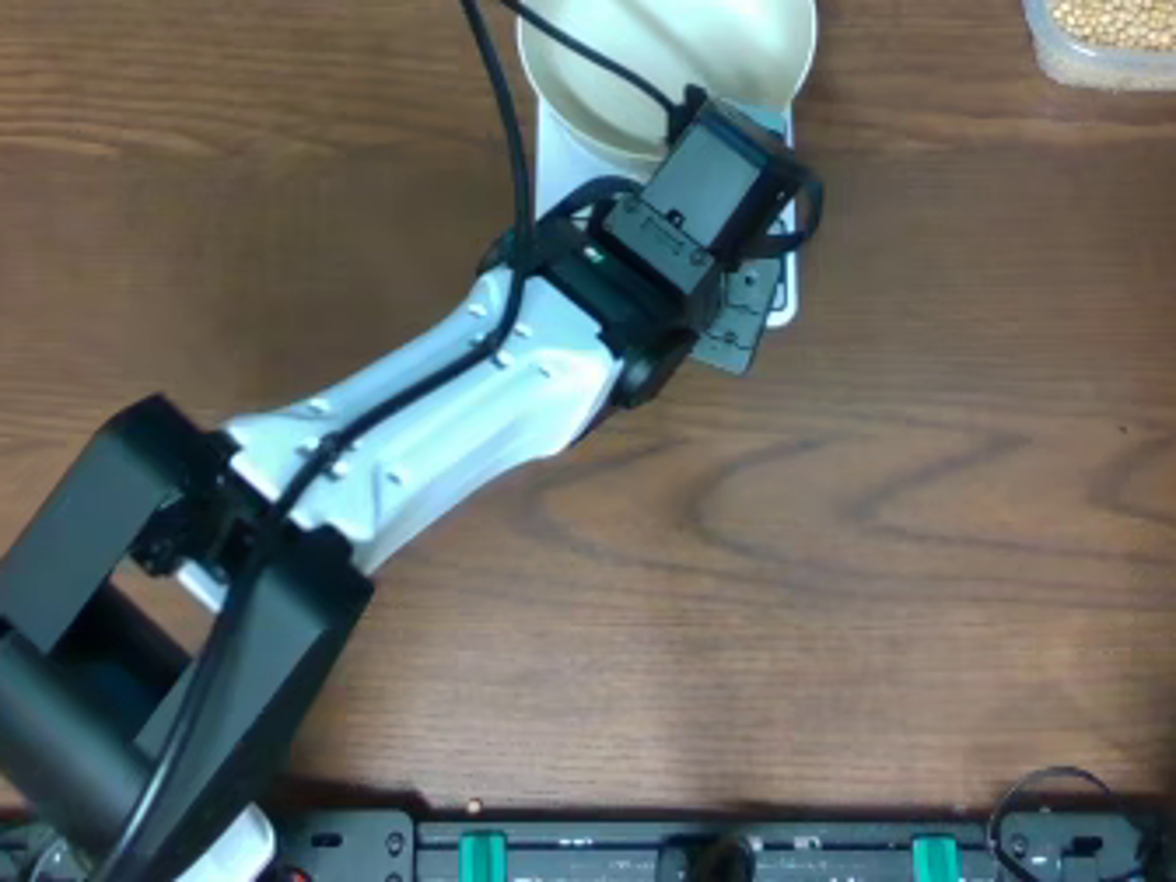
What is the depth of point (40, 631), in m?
0.46
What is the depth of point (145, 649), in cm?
47.5
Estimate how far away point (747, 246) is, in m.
0.70
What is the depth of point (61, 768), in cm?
45.3
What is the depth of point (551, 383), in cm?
56.9
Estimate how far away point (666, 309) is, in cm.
63.2
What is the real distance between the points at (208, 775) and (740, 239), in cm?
33.8
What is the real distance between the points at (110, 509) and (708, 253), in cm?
29.3
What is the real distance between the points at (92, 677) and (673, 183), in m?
0.32
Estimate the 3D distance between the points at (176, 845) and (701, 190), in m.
0.33
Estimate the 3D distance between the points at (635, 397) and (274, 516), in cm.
20.5
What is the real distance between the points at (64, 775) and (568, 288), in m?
0.25
